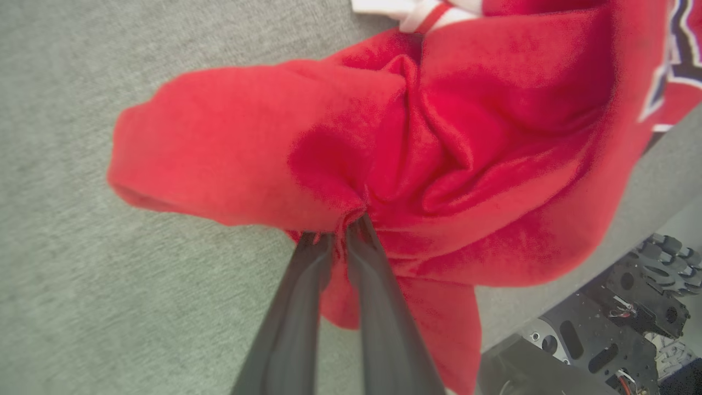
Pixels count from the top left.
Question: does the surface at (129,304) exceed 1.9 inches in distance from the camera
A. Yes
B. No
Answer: A. Yes

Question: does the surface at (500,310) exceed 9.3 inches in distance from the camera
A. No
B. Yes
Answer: A. No

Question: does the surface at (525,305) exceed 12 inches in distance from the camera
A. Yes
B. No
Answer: B. No

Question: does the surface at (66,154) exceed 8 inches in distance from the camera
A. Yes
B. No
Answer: B. No

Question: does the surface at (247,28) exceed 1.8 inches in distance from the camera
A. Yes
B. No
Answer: A. Yes

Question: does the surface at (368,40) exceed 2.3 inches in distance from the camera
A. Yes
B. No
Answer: A. Yes

